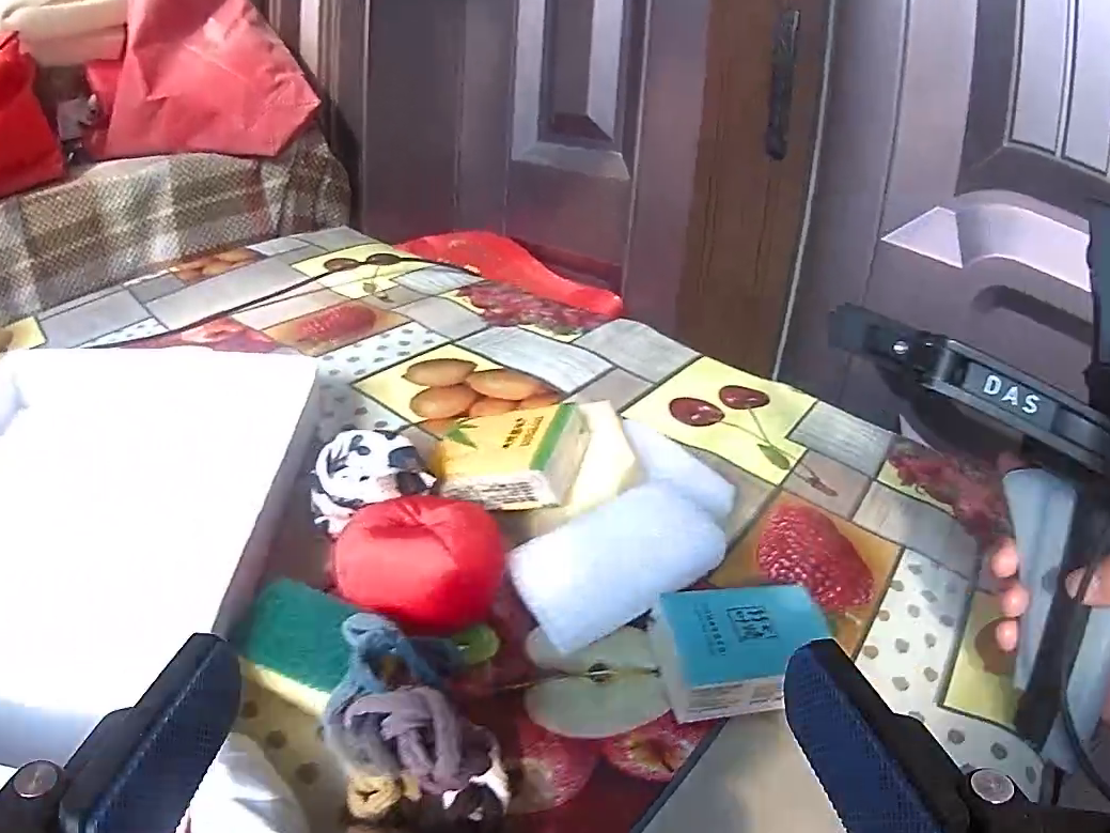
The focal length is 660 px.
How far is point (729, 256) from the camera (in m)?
0.578
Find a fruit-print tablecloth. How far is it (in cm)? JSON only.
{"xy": [745, 396], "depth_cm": 47.4}
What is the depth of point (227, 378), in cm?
41.4
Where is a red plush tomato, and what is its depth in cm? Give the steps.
Pixel: (419, 558)
Edge pixels: (333, 542), (506, 582)
Apparent size = sqrt((506 - 333)^2 + (582 - 542)^2) = 178 px
Real size: about 7.0 cm
Depth = focal length * real size / apparent size = 660 * 7.0 / 178 = 26.0 cm
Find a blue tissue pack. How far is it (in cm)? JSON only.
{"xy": [734, 647], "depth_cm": 23.8}
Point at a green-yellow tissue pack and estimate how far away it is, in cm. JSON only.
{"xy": [511, 456], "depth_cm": 31.6}
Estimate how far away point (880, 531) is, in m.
0.346
